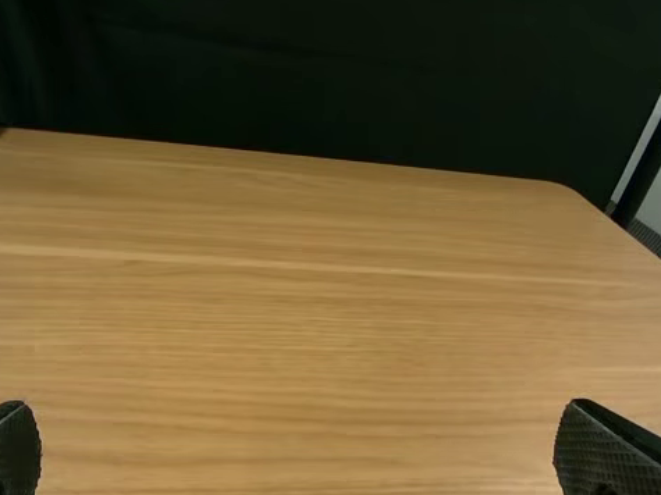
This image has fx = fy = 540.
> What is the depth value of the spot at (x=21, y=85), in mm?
Approximately 620 mm.
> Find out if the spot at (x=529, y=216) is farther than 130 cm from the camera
no
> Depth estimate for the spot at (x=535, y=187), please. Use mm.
Looks like 673 mm.
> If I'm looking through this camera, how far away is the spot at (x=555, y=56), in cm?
About 69.7 cm from the camera.
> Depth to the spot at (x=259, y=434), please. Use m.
Close to 0.283 m.
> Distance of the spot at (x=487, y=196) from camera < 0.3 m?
no
